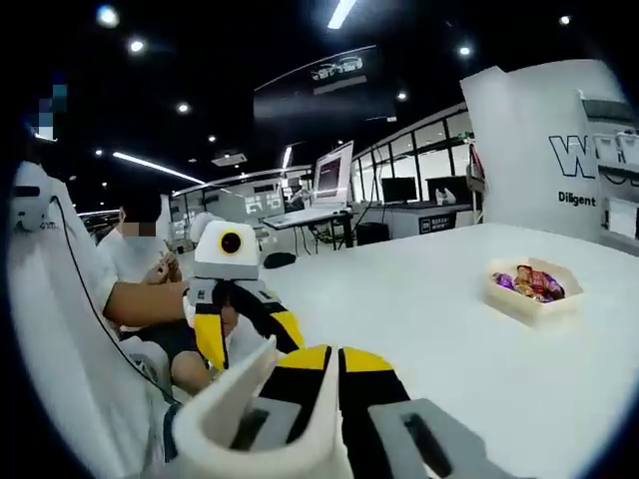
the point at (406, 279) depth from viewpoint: 401 mm
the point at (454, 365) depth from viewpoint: 167 mm
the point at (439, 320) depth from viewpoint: 250 mm
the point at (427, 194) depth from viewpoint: 3758 mm
